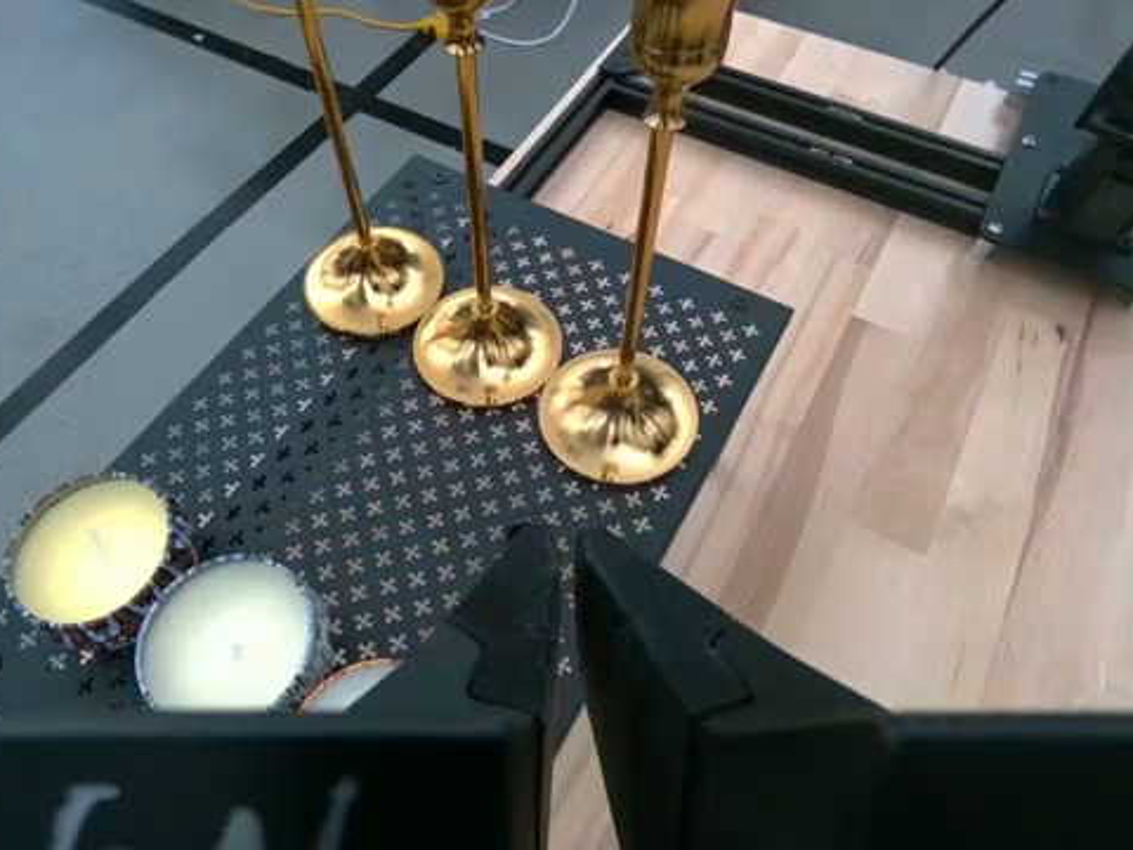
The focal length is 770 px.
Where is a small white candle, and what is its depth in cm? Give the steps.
Position in the image: (234, 650)
Opposite edges: (142, 633), (324, 633)
Size in pixels = 324 - 142 = 182 px
True size: about 6.2 cm
Depth = focal length * true size / size in pixels = 770 * 6.2 / 182 = 26.2 cm
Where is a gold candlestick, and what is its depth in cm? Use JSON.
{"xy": [617, 402], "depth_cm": 31.6}
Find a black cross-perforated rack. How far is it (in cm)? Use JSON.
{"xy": [333, 473], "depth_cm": 32.0}
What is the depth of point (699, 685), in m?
0.06
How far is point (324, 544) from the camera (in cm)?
30.4
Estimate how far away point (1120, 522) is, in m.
0.45
